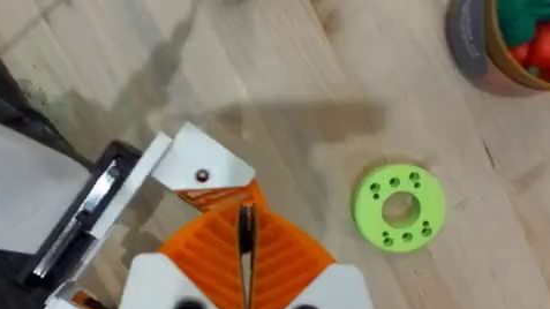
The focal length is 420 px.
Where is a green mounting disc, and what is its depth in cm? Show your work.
Position in the image: (399, 231)
Edge pixels: (352, 208), (445, 208)
Size in the image = 445 − 352 = 93 px
True size ≈ 9.0 cm
Depth = focal length × true size ÷ size in the image = 420 × 9.0 ÷ 93 = 40.6 cm
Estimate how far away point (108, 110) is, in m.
0.421
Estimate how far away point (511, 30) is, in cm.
34.9
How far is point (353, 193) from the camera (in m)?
0.430
